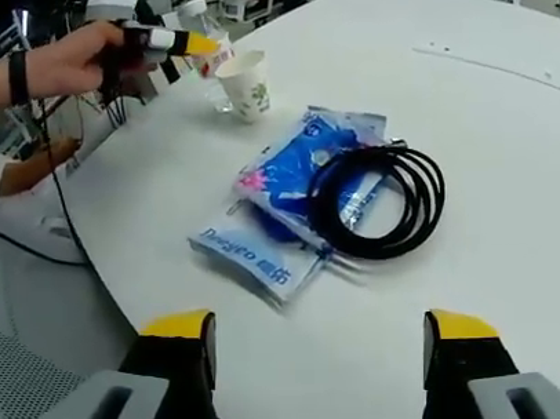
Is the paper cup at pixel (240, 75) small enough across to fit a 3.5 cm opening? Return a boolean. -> False
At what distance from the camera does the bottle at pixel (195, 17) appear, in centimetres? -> The camera is 31.3 cm from the bottle at pixel (195, 17).
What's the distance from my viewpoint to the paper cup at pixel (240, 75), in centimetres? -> Approximately 32.0 cm.
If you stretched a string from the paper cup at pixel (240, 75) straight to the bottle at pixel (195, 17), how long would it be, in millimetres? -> Roughly 112 mm in a straight line.
